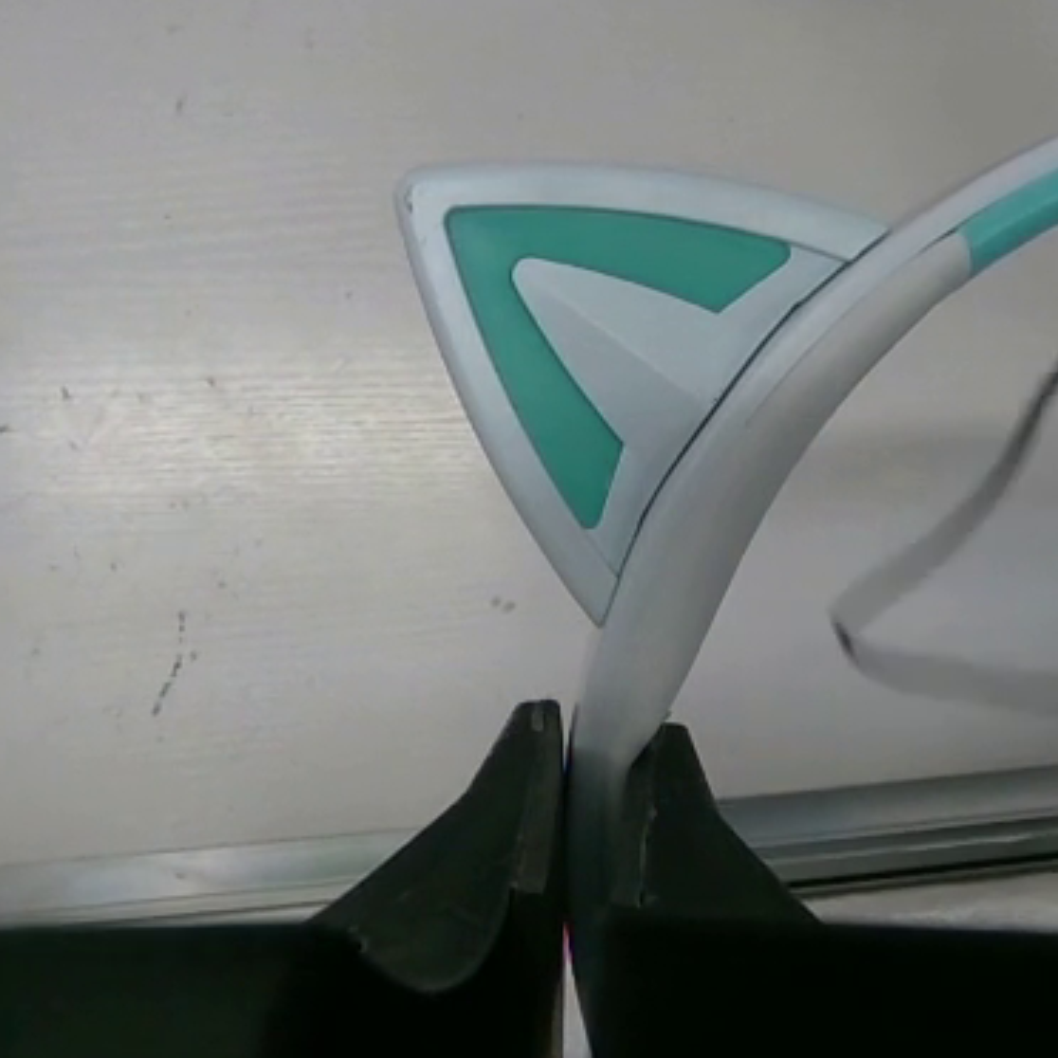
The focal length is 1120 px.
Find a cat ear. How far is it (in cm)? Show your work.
Location: (601, 300)
Edge pixels: (404, 182), (713, 406)
Size in the image = sqrt((713 - 404)^2 + (406 - 182)^2) = 382 px
Physical size ≈ 4.2 cm
Depth = focal length * physical size / size in the image = 1120 * 4.2 / 382 = 12.3 cm
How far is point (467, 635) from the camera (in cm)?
42.5
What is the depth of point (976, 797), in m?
0.454
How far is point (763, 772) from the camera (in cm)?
44.3
